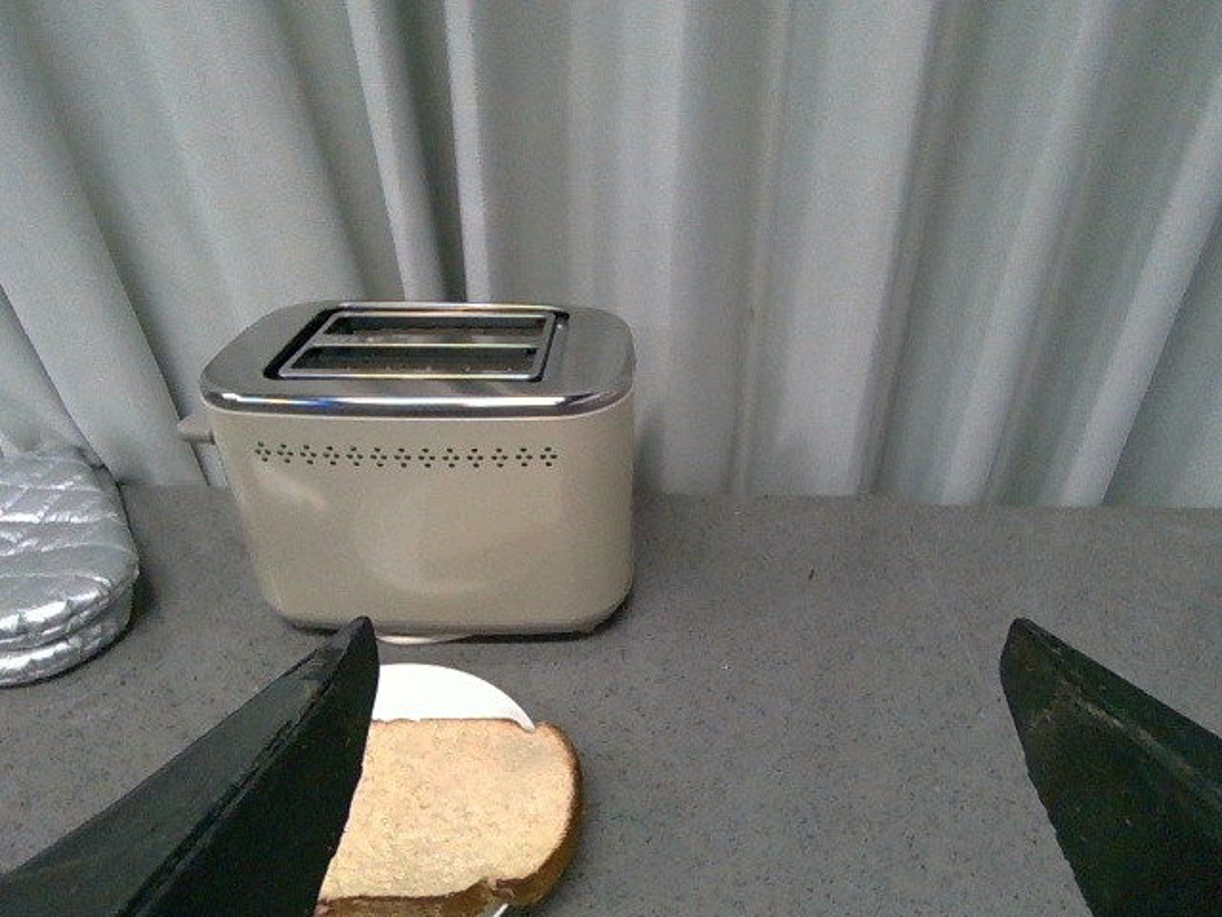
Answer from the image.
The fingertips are 11 inches off the tabletop.
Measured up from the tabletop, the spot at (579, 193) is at 9 inches.
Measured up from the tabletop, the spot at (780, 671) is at 0 inches.
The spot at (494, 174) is 10 inches above the tabletop.
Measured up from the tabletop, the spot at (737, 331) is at 5 inches.
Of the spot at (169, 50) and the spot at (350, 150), the spot at (350, 150) is lower.
